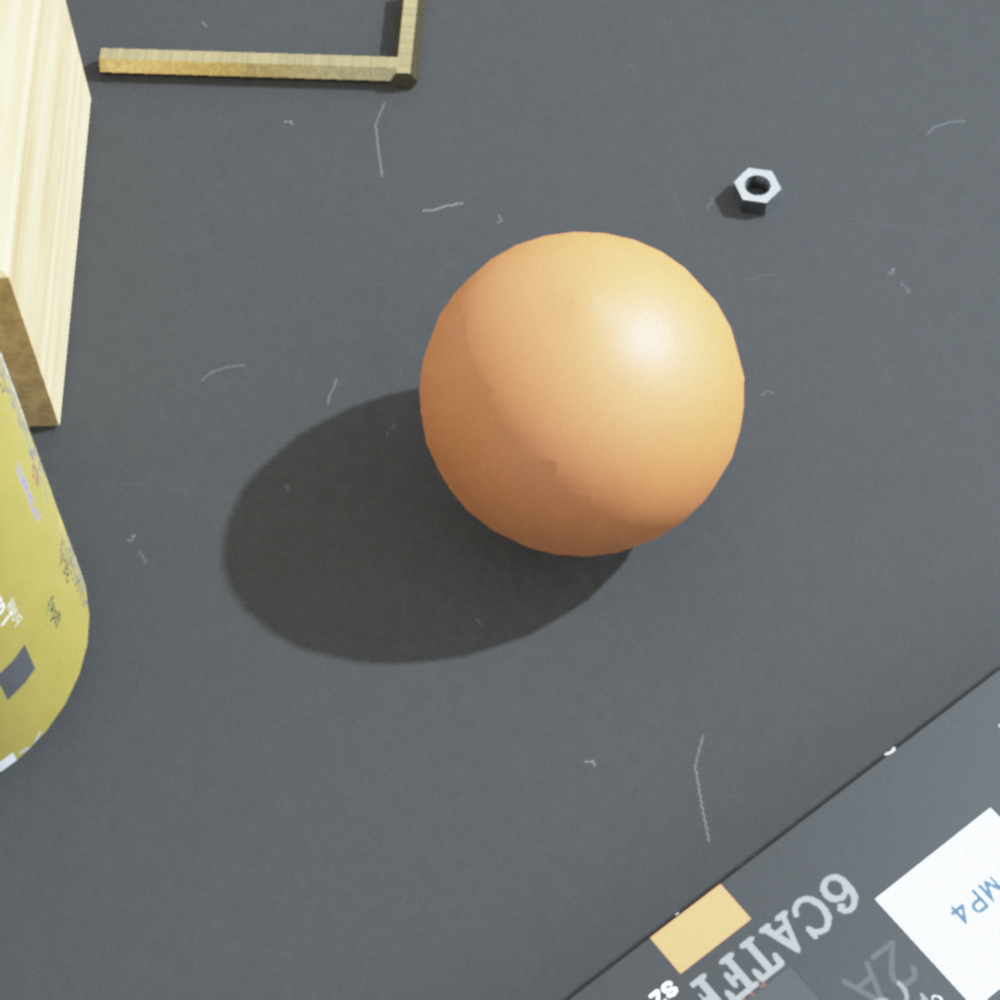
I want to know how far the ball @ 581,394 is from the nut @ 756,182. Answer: 12.4 cm.
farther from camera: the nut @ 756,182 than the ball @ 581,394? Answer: Yes.
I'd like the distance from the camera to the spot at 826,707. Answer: 45.5 cm.
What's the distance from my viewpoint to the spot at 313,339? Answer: 50.5 cm.
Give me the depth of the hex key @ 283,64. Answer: 54.1 cm.
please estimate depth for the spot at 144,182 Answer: 53.0 cm.
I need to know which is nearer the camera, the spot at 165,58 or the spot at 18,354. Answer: The spot at 18,354.
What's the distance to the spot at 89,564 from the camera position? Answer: 47.6 cm.
